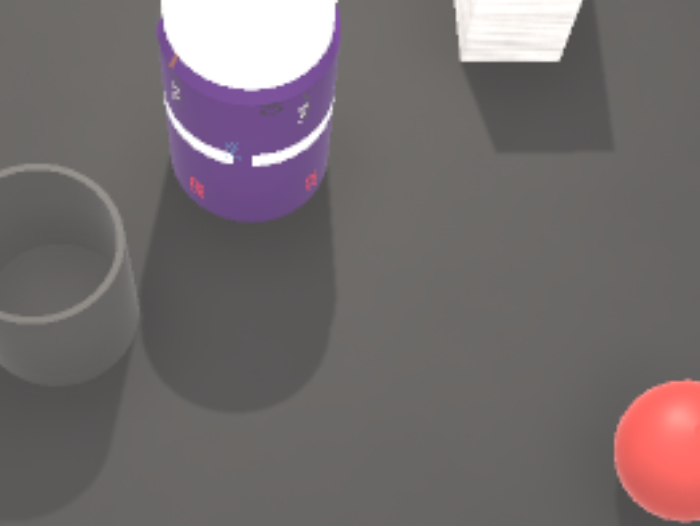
Operator: Quick check: how far is the point at column 84, row 339 from the mug at column 33, row 269? [centimetres] Digits only.
Robot: 7.3
Operator: Quick check: how far is the point at column 285, row 202 from the jar at column 248, row 71? [centimetres] Digits only.
Robot: 11.4
Operator: Quick check: how far is the point at column 671, row 240 from the point at column 693, row 492? [centimetres] Digits only.
Robot: 14.9
Operator: Quick check: how far is the point at column 623, row 454 from the point at column 194, row 476? [centimetres] Digits only.
Robot: 19.0
Operator: Of the two, the jar at column 248, row 71 and the mug at column 33, row 269, which is closest to the camera?
Robot: jar
Operator: Guess how far the point at column 623, row 454 is from the lens. [centimetres] Digits only.
Robot: 59.5
